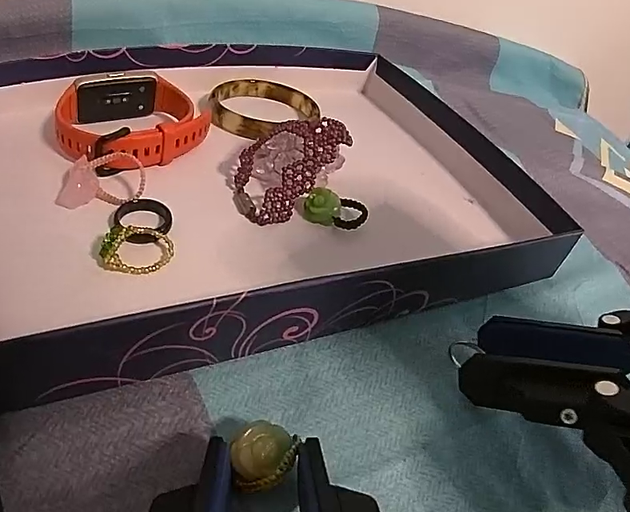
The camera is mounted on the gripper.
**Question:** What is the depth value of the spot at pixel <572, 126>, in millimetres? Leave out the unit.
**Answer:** 458

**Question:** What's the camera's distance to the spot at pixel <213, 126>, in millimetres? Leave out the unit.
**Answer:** 244

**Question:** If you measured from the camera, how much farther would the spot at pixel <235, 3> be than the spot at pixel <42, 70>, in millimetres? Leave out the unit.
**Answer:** 121

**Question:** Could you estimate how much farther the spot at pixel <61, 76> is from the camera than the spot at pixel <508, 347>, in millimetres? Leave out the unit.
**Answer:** 64

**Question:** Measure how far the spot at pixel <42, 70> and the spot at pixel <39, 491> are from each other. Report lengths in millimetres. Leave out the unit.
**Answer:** 209

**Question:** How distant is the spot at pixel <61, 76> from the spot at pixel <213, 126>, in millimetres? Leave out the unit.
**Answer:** 87

